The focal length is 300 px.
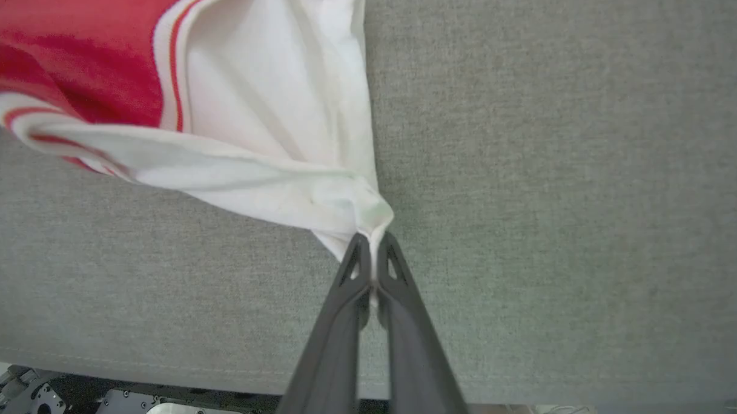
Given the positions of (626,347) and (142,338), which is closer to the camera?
(626,347)

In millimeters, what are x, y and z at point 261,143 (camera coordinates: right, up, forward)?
(-44, 26, 124)

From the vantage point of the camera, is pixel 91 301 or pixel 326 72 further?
pixel 91 301

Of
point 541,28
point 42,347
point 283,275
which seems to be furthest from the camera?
point 42,347

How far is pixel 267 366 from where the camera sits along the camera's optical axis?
157 mm

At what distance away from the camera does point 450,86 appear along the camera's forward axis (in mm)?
128

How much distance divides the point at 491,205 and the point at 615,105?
0.218 ft

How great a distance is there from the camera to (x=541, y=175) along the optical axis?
5.07 inches

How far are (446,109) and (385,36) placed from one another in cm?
4.2

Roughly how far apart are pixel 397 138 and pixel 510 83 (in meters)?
0.053

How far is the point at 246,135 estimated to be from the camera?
124 mm

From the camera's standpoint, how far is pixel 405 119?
0.133 metres

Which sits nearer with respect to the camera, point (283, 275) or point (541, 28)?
point (541, 28)

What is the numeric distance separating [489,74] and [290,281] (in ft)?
0.433

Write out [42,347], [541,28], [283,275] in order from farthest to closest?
[42,347], [283,275], [541,28]

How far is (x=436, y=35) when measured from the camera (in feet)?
0.409

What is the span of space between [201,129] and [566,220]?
16.3 cm

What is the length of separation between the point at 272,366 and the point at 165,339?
2.41 inches

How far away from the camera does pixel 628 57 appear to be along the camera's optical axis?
0.117 m

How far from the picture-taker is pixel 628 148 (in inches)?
4.80

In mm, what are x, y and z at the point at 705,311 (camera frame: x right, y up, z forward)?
(153, -48, 126)

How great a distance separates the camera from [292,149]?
0.412 feet

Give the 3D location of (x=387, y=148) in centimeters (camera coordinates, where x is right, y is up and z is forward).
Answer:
(0.9, 2.6, 13.5)
